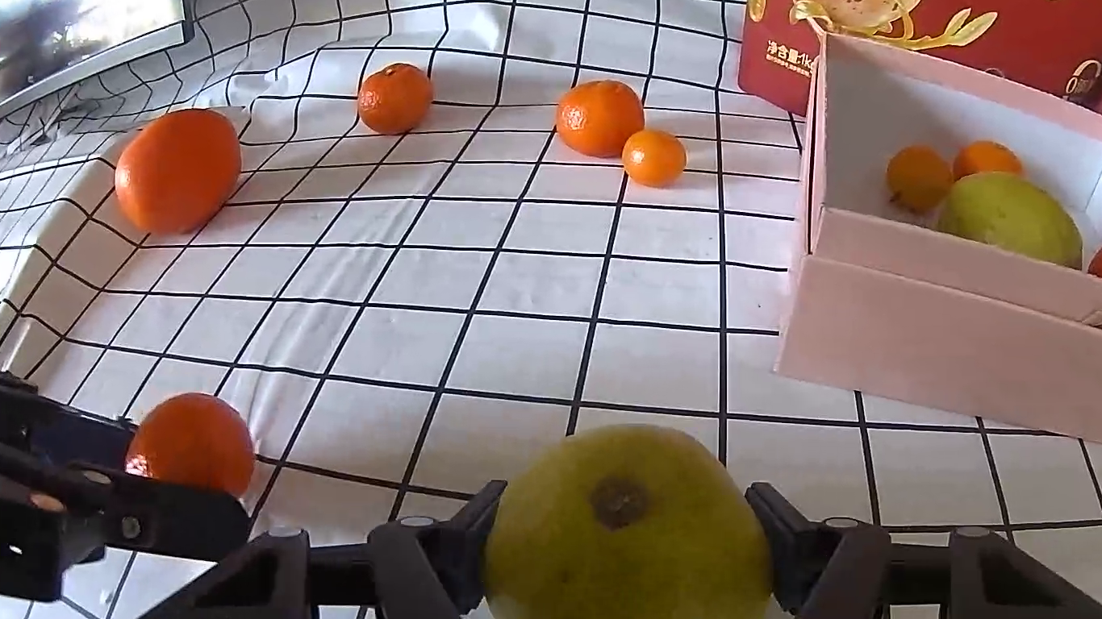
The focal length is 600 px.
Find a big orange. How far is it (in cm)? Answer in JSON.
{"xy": [178, 170], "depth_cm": 24.3}
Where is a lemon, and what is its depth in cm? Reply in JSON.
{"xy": [627, 545], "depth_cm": 8.8}
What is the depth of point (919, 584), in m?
0.08
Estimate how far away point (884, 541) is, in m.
0.09
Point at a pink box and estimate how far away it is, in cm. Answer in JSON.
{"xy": [904, 312], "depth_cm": 16.8}
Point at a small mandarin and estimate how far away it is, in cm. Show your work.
Location: (653, 155)
Endpoints: (622, 158), (686, 158)
Size in the image = 686 - 622 = 64 px
Physical size ~ 3.1 cm
Depth = focal length * physical size / size in the image = 600 * 3.1 / 64 = 29.1 cm
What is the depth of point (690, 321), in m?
0.22
